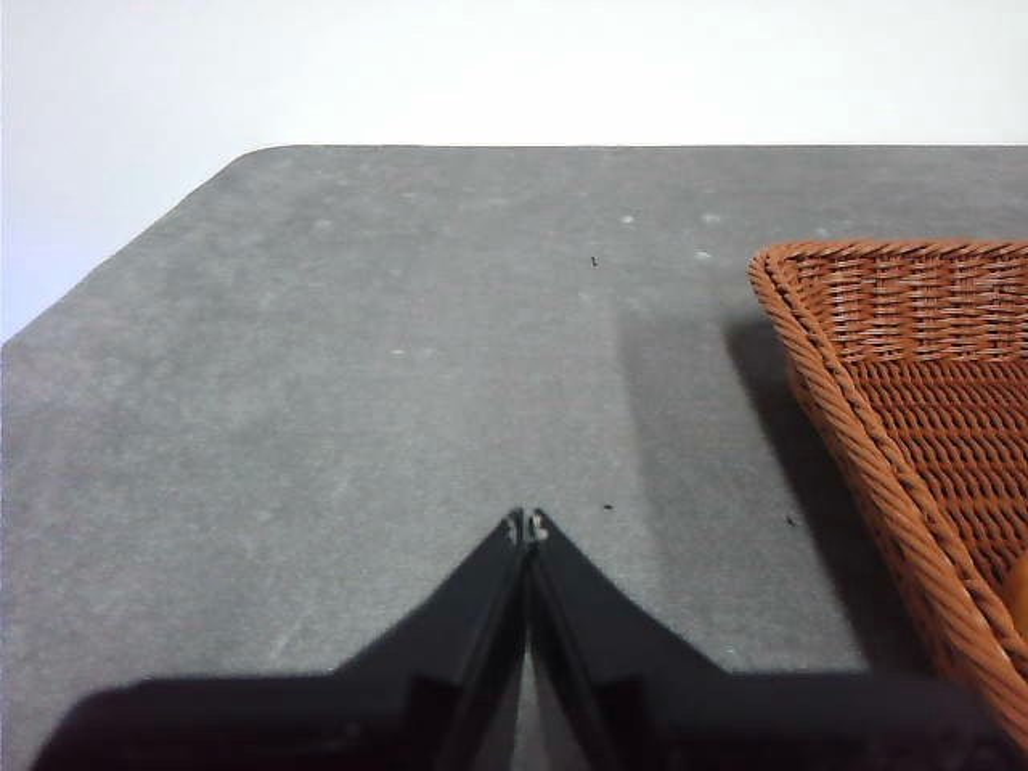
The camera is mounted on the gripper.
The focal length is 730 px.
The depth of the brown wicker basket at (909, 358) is 377 millimetres.
